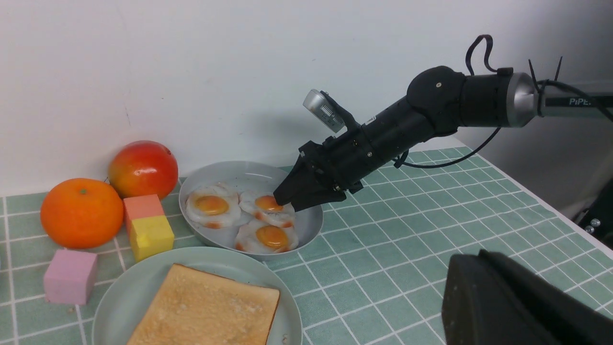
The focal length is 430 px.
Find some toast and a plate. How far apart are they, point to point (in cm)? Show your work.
Toast: at (209, 310), depth ≈ 41.6 cm
Plate: at (128, 296), depth ≈ 42.2 cm
Offset across the image ≈ 8.1 cm
Depth offset = 42.2 − 41.6 = 0.6 cm
Distance = √(offset across the image² + depth offset²) = √(8.1² + 0.6²) = 8.1 cm
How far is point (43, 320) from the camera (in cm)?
38.7
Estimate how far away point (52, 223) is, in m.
0.432
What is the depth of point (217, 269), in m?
0.478
